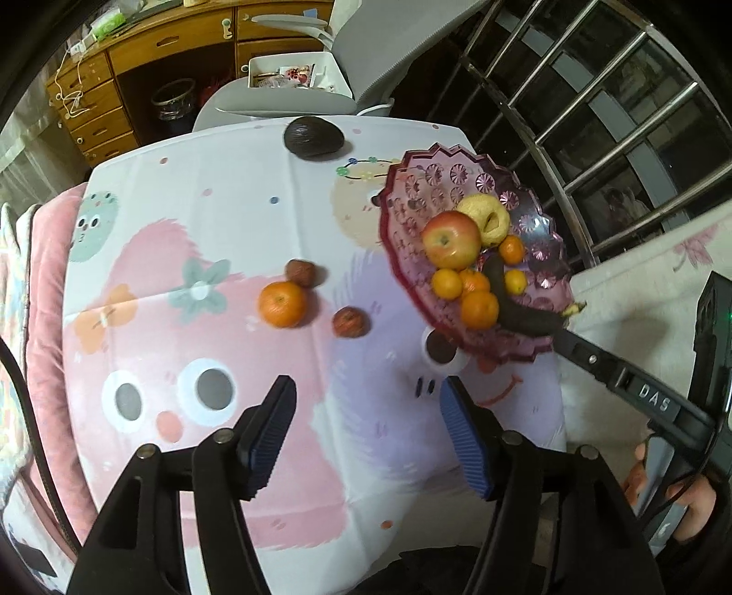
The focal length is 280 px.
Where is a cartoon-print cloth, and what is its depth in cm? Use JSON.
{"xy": [186, 224], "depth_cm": 27.5}
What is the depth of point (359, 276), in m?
0.31
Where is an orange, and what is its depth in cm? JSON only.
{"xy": [283, 300], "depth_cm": 24.8}
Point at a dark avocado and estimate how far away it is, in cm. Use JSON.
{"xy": [309, 135], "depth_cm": 29.3}
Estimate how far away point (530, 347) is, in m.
0.26
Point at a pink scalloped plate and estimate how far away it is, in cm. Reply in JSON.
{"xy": [428, 184], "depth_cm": 31.9}
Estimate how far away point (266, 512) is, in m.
0.22
